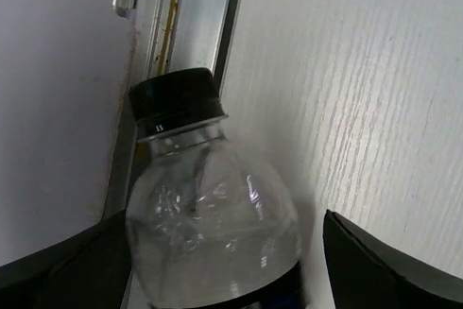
To bring the tool in line with the aluminium rail located at x=197, y=22, nudge it left.
For the fingertips to be even with the aluminium rail located at x=197, y=22, the arm must advance 58 mm.
